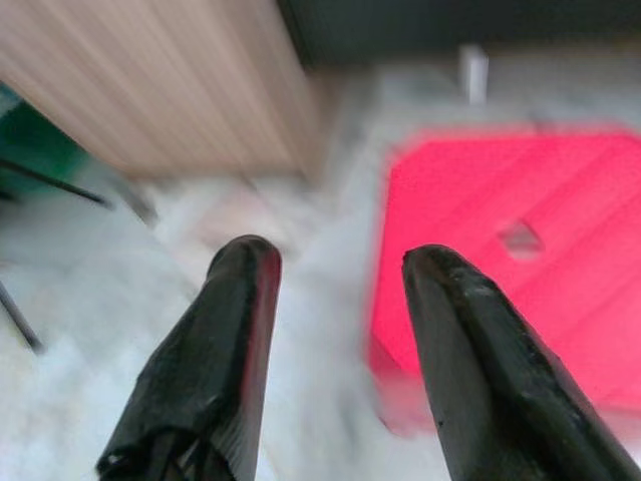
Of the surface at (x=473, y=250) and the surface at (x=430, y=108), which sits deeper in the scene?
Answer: the surface at (x=430, y=108)
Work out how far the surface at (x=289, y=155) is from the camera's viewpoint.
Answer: 919 millimeters
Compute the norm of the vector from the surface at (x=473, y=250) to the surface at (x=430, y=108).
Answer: 752 millimeters
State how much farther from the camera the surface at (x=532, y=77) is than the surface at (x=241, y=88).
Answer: 230 millimeters
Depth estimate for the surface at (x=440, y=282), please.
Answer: 79 millimeters
